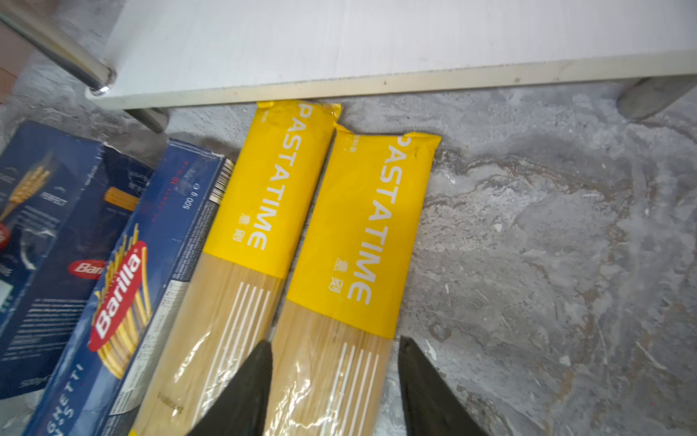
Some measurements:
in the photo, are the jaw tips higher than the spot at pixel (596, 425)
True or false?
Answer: true
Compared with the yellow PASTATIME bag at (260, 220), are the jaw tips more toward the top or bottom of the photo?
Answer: bottom
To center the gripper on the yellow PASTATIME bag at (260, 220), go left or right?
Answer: left
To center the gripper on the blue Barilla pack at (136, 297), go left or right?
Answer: left
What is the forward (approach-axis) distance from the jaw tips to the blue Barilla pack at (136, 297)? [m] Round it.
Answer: around 0.08 metres
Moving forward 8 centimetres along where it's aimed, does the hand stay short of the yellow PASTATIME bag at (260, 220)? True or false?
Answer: true
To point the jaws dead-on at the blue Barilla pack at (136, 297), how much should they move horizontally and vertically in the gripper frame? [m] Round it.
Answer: 0.16 metres left, 0.05 metres down
